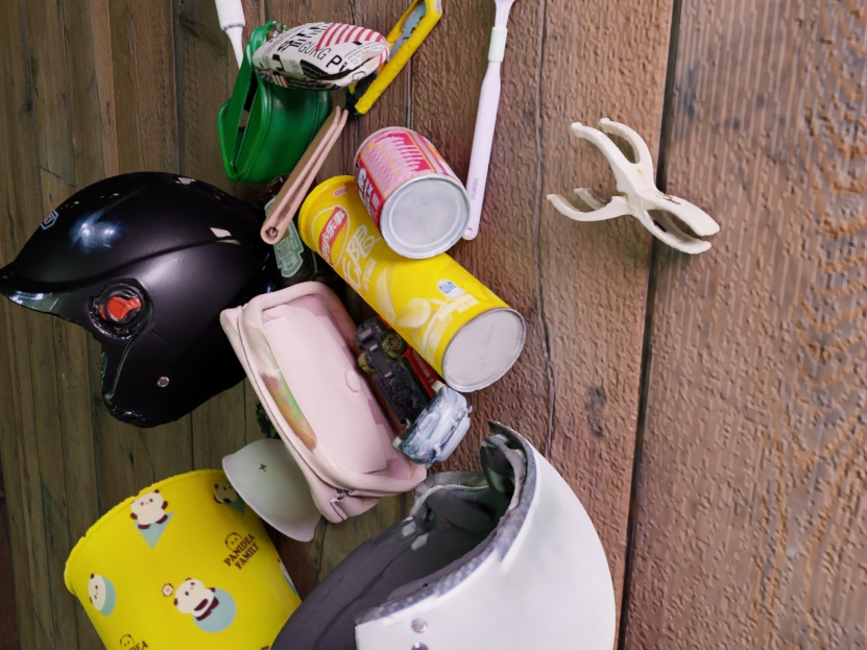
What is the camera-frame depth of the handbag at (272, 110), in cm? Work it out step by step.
Edges: (284, 26), (225, 172)
Actual size across the line of sight ≈ 14.7 cm
Size in the image = sqrt((284 - 225)^2 + (172 - 26)^2) = 157 px
Focal length ≈ 960 px
Distance from the camera = focal length * actual size / size in the image = 960 * 14.7 / 157 = 89.9 cm
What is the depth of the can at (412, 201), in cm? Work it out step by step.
Edges: (376, 131), (445, 251)
Actual size across the line of sight ≈ 10.1 cm
Size in the image = sqrt((445 - 376)^2 + (251 - 131)^2) = 138 px
Distance from the camera = focal length * actual size / size in the image = 960 * 10.1 / 138 = 70.3 cm
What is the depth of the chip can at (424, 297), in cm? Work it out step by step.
Edges: (317, 185), (508, 371)
Actual size across the line of sight ≈ 20.3 cm
Size in the image = sqrt((508 - 317)^2 + (371 - 185)^2) = 267 px
Distance from the camera = focal length * actual size / size in the image = 960 * 20.3 / 267 = 73.0 cm
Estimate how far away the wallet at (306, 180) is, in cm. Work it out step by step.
Edges: (342, 106), (265, 242)
Actual size across the line of sight ≈ 13.0 cm
Size in the image = sqrt((342 - 265)^2 + (242 - 106)^2) = 156 px
Distance from the camera = focal length * actual size / size in the image = 960 * 13.0 / 156 = 80.0 cm
